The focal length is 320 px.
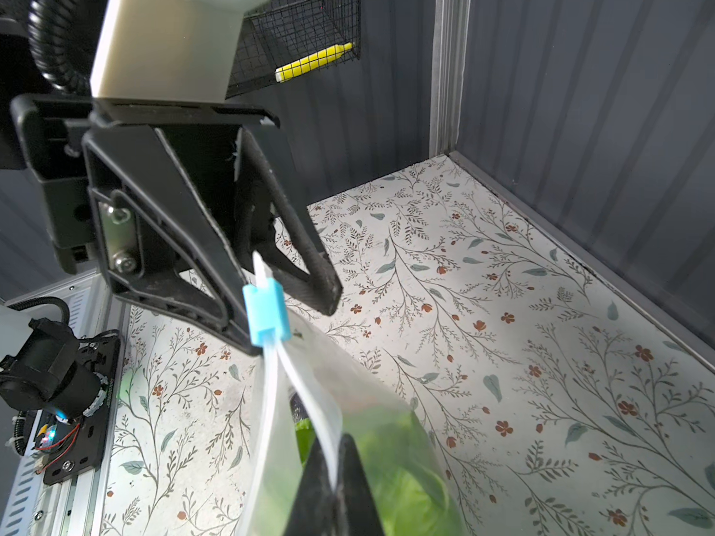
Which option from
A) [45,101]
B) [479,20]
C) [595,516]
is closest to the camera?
[45,101]

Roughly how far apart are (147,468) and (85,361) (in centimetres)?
21.7

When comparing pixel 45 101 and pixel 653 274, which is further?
pixel 653 274

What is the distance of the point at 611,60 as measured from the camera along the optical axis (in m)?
0.420

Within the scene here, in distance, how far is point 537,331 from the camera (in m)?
0.446

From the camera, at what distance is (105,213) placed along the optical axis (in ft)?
0.361

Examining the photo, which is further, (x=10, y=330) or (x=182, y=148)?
(x=10, y=330)

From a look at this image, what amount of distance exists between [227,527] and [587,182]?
0.635 m

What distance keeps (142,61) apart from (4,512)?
1.866 ft

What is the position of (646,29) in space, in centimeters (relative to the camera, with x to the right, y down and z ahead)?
(31.3, -24.3, 37.7)

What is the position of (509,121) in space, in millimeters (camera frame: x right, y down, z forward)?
(270, -248, 606)

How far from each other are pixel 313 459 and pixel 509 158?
2.212 ft

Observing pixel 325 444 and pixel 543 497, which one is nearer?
pixel 325 444

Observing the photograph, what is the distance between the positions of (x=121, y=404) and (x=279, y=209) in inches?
19.30

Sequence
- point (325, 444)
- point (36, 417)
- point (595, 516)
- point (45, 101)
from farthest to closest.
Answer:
1. point (36, 417)
2. point (595, 516)
3. point (45, 101)
4. point (325, 444)

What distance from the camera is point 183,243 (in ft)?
0.330

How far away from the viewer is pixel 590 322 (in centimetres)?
44.6

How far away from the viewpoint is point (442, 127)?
29.91 inches

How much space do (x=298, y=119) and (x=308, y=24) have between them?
0.152 metres

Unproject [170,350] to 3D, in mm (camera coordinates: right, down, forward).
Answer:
(-300, 123, 497)

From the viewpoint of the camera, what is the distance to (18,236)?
0.560 meters

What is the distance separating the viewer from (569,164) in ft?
1.715

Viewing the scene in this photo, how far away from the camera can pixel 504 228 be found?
0.573 metres
